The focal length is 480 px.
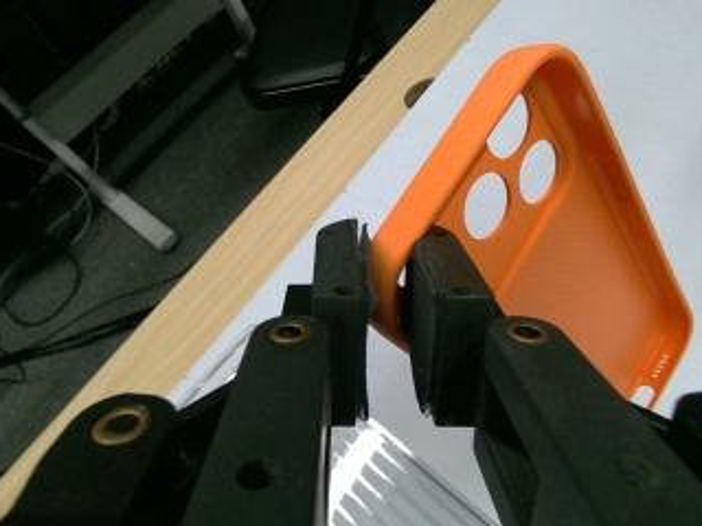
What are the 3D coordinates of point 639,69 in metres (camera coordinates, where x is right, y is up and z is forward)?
(0.233, 0.157, 0.381)

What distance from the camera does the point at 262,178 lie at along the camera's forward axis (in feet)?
4.665

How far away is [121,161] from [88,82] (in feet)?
1.219

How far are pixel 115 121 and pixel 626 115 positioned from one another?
1941mm

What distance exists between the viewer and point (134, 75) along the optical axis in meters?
1.475

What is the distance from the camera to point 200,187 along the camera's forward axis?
1.491 metres

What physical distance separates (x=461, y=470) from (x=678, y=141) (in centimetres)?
27.5

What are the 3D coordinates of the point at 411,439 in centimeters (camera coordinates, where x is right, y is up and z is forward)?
(3.6, -10.6, 28.6)

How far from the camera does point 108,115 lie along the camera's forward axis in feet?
6.045

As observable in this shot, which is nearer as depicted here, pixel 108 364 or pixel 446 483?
pixel 446 483

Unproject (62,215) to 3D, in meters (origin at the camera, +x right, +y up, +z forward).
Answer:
(-0.993, 0.162, 1.635)

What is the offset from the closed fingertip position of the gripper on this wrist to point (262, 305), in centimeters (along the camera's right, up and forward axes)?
(-8.0, -2.6, 26.1)

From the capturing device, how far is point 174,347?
15.94 inches

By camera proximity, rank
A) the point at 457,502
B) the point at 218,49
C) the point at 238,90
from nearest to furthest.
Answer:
the point at 457,502
the point at 238,90
the point at 218,49

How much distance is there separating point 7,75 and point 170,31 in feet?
1.557

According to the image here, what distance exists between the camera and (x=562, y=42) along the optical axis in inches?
16.67

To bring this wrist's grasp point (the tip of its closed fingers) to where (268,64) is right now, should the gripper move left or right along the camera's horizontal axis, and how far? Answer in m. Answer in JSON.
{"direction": "left", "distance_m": 0.177}

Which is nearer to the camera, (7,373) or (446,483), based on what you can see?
(446,483)

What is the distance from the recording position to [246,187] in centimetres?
142.4

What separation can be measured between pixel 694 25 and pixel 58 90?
1518mm

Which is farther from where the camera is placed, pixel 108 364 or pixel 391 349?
pixel 108 364

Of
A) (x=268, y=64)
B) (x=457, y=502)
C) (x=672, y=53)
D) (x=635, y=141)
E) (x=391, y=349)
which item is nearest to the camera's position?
(x=457, y=502)

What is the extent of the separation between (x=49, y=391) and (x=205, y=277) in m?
1.098

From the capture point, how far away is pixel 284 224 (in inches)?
17.39

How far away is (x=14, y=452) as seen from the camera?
1181mm

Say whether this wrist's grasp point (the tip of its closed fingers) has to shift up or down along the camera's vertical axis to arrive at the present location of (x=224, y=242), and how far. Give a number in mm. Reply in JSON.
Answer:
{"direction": "up", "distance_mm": 27}

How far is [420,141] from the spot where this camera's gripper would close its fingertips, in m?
0.325
